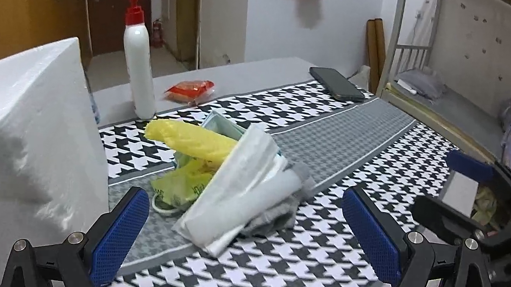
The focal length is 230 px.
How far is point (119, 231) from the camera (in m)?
0.076
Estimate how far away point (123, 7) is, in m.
2.959
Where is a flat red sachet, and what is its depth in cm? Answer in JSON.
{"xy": [190, 89], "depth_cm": 39.5}
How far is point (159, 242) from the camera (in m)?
0.181
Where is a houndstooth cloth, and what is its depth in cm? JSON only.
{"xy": [243, 284], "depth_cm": 15.5}
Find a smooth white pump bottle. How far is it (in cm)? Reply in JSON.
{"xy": [139, 69], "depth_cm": 30.3}
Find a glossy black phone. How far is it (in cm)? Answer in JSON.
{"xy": [336, 84], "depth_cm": 48.8}
